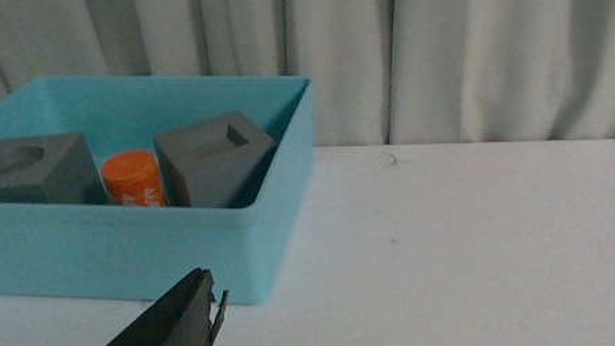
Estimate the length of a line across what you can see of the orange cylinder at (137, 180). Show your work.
True size ≈ 4.4 cm
Edge pixels: (106, 188), (159, 175)
Size in pixels = √((159 - 106)² + (188 - 175)²) = 55 px
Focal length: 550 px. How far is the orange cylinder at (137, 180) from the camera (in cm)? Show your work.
Depth = focal length × true size / size in pixels = 550 × 4.4 / 55 = 44.0 cm
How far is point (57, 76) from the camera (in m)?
0.593
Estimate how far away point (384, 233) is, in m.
0.509
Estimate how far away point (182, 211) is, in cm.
38.1
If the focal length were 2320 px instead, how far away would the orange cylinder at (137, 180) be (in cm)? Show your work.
Depth = focal length × true size / size in pixels = 2320 × 4.4 / 55 = 185.6 cm
